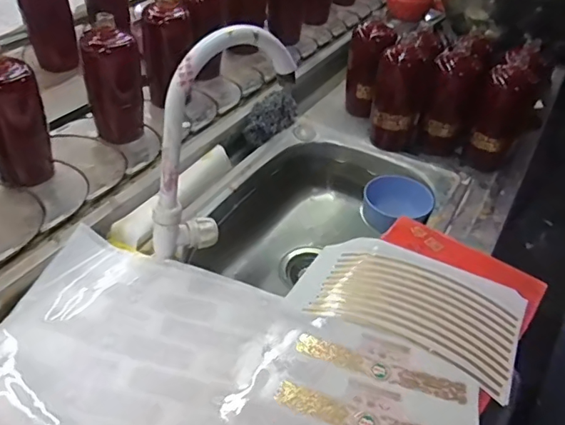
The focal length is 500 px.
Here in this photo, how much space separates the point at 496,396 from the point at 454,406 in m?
0.055

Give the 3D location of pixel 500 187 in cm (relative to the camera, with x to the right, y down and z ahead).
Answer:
(37.0, -4.2, 83.5)

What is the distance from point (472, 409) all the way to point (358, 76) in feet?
2.171

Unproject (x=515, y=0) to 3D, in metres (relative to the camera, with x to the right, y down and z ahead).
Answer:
(0.452, -0.410, 0.967)

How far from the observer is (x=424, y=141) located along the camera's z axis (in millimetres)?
917

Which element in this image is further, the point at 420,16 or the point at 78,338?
the point at 420,16

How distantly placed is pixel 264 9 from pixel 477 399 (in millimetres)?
902

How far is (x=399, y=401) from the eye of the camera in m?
0.505

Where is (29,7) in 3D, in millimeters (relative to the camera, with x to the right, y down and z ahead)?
(-453, -367, 915)

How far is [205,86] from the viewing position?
39.71 inches

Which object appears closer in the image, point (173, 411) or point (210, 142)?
point (173, 411)

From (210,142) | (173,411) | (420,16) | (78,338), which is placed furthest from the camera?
(420,16)

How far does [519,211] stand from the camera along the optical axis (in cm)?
192.1

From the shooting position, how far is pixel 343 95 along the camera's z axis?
1.028m

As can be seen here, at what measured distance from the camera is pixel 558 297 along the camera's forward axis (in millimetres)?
1880

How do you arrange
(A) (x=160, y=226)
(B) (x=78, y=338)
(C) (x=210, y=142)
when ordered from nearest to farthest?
(B) (x=78, y=338), (A) (x=160, y=226), (C) (x=210, y=142)

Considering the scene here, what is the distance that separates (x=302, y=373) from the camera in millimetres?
530

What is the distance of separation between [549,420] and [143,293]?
823mm

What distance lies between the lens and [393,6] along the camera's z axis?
1.204 m

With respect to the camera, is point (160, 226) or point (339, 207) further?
point (339, 207)

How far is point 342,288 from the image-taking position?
0.633m

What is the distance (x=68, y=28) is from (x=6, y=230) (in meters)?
0.490

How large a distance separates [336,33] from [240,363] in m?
0.963
